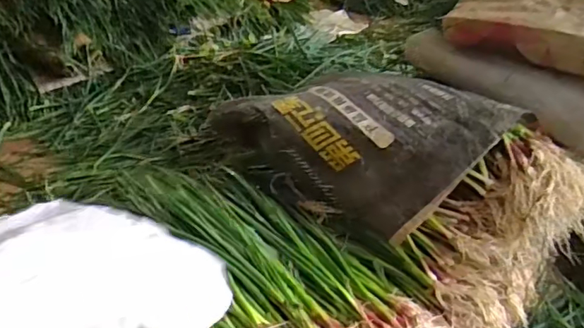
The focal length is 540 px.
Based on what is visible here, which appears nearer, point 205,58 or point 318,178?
point 318,178

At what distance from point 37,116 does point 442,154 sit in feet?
5.020

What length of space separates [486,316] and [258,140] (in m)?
0.556

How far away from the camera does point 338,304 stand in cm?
84.4

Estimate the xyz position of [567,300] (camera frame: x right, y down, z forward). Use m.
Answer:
(0.506, 0.251, 0.963)

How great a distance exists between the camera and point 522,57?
107.2 cm

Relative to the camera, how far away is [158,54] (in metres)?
2.133

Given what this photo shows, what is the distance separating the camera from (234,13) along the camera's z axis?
2412 mm

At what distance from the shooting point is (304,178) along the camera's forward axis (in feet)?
3.471

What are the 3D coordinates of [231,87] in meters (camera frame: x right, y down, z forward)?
(-0.201, -0.254, 1.816)

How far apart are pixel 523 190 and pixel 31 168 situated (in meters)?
1.446

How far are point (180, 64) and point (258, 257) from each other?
4.570ft

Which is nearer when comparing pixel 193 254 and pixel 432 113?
pixel 193 254

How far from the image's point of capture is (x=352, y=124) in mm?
1024

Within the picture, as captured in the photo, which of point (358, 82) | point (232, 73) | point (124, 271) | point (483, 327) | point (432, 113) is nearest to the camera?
point (124, 271)

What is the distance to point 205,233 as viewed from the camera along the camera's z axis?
83.8 centimetres

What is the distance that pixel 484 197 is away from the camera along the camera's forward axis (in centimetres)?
90.6

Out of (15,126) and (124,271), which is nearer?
(124,271)

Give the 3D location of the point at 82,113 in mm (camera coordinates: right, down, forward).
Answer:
(-730, -174, 1923)

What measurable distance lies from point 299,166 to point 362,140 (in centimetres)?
13.9

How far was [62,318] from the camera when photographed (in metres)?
0.607

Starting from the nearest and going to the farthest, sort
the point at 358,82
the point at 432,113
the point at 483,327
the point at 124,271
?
the point at 124,271 < the point at 483,327 < the point at 432,113 < the point at 358,82

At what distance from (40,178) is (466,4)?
129.3cm
